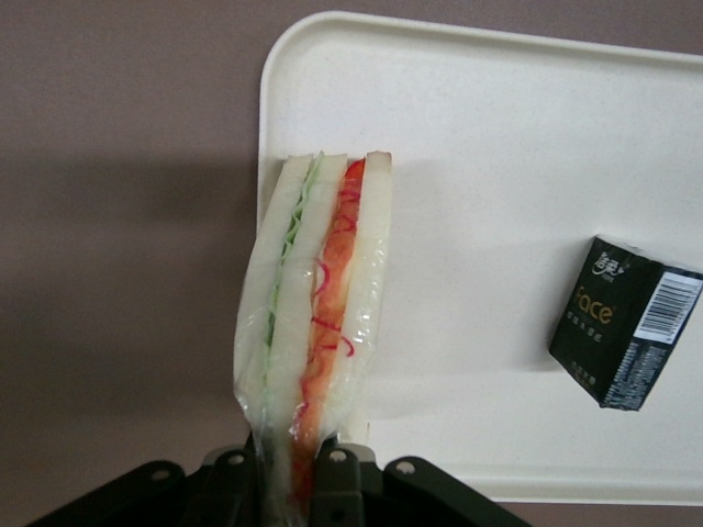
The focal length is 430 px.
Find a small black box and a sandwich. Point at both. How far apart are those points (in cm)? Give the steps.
Small black box: at (628, 323), depth ≈ 19.3 cm
Sandwich: at (313, 318), depth ≈ 12.7 cm
Difference across the image ≈ 13.8 cm
Depth difference = 19.3 - 12.7 = 6.6 cm
Distance = √(difference across the image² + depth difference²) = √(13.8² + 6.6²) = 15.3 cm
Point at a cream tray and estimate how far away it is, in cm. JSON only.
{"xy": [494, 133], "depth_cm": 21.3}
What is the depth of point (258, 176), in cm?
21.0
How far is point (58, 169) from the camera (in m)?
0.209
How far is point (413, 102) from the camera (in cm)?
20.7
